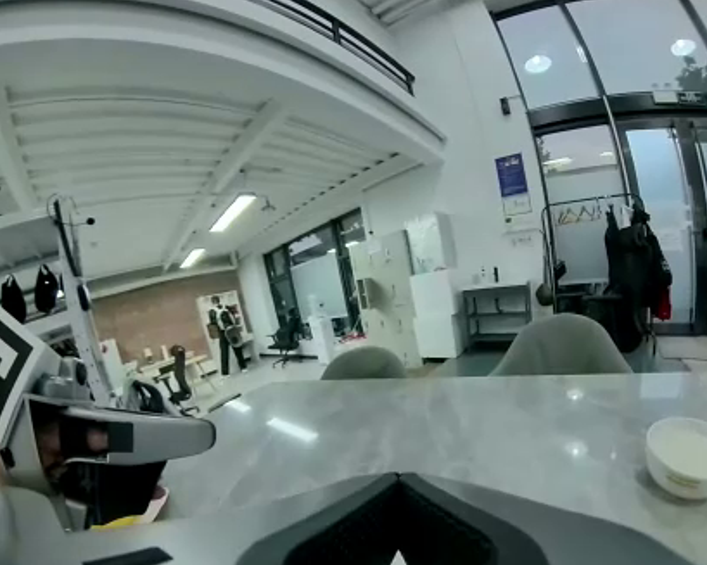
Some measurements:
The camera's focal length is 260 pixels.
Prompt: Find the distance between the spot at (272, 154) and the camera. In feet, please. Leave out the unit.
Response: 9.4

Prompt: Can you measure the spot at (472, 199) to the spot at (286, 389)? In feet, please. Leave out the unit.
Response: 9.6

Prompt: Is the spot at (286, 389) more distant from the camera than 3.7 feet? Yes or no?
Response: No

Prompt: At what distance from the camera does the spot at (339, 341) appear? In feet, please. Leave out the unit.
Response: 14.5

